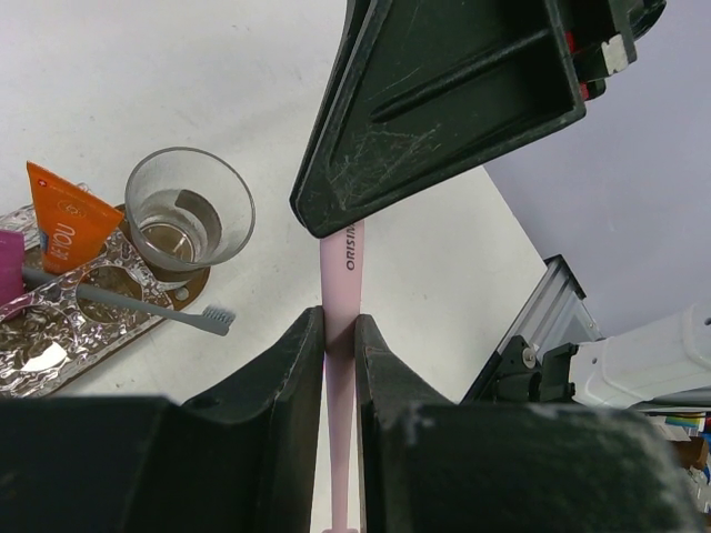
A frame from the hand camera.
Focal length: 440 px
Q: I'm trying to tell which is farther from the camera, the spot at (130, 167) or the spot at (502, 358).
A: the spot at (502, 358)
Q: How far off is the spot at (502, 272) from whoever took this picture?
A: 67 cm
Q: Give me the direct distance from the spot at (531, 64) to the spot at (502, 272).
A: 59 cm
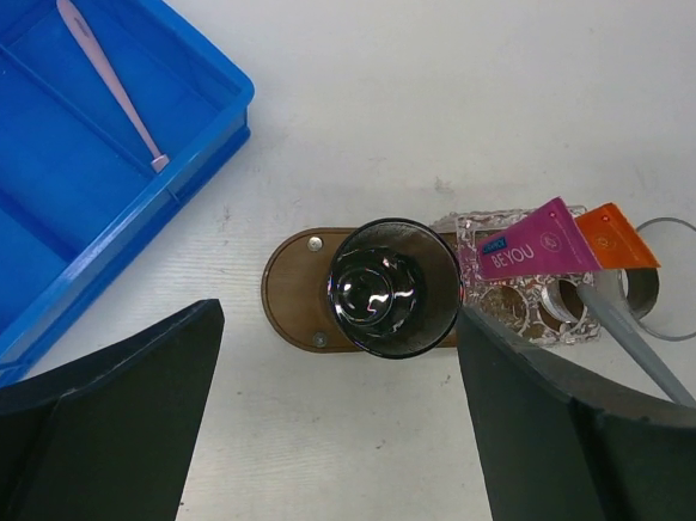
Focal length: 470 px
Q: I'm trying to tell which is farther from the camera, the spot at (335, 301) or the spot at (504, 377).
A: the spot at (335, 301)
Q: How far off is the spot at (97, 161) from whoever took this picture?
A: 38 cm
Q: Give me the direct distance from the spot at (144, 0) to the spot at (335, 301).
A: 25 cm
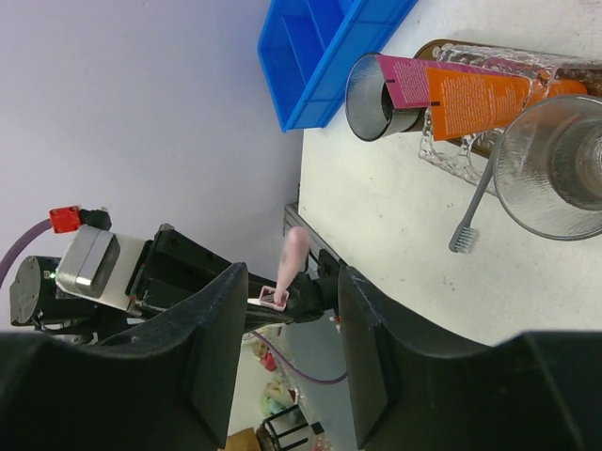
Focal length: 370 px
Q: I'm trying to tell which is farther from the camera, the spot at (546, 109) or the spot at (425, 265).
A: the spot at (425, 265)
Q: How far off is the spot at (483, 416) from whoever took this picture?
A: 4 cm
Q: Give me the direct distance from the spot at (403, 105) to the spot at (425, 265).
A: 31 cm
